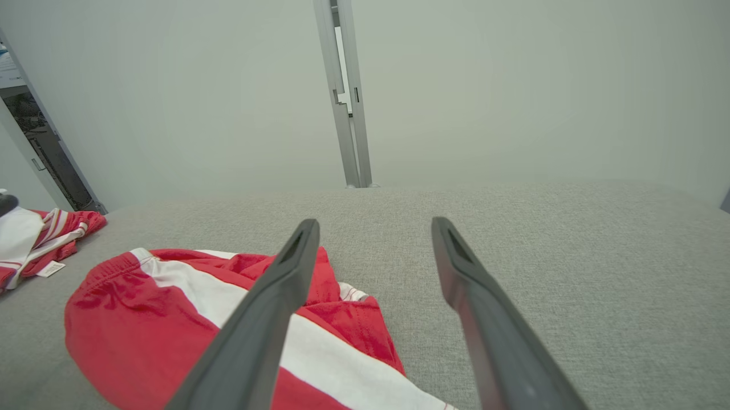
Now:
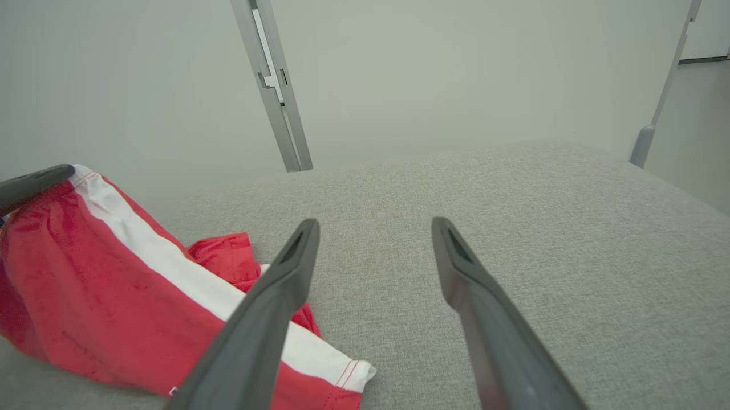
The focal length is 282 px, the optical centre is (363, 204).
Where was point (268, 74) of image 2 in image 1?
[342, 91]
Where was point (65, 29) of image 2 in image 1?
[169, 39]
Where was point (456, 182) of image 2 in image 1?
[537, 219]
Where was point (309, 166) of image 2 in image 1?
[368, 181]
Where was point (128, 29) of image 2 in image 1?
[222, 43]
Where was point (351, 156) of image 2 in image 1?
[410, 175]
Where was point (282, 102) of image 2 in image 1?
[350, 114]
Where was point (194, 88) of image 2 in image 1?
[273, 100]
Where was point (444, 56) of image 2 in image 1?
[521, 82]
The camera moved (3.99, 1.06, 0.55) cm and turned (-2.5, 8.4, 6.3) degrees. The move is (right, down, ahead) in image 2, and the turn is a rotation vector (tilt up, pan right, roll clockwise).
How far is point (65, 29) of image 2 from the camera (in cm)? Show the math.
Same point in image 1: (169, 39)
Lens distortion: too large to triangulate
Depth by eye ≈ 59.7 cm
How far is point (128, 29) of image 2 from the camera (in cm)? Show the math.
Same point in image 1: (222, 43)
Lens distortion: too large to triangulate
Depth by eye ≈ 60.4 cm
